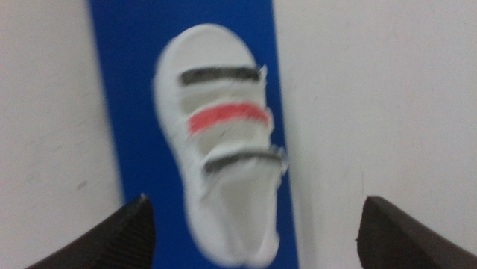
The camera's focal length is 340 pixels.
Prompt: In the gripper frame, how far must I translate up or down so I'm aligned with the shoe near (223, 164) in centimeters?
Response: Up by 0.2cm

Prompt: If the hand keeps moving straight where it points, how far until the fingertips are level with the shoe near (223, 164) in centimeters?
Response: 4.8cm

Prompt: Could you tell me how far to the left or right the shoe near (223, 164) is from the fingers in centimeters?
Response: Left by 1.3cm

